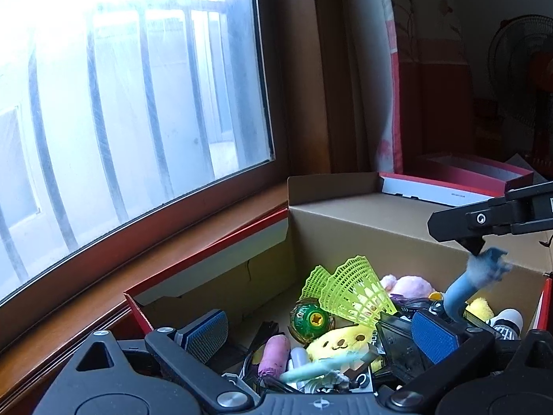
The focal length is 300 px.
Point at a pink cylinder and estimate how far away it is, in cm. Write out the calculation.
Pixel: (271, 354)
Endpoints: (262, 352), (288, 360)
Span in the image = √((288 − 262)² + (360 − 352)²) = 27 px
Real span ≈ 2.8 cm
Depth = focal length × real span / span in the image = 300 × 2.8 / 27 = 31.1 cm
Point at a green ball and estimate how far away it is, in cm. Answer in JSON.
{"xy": [310, 320], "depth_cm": 32.2}
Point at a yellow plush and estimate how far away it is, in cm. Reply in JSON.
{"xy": [338, 344], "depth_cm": 27.5}
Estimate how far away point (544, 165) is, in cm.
83.6
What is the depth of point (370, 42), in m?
0.515
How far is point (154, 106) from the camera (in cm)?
47.5
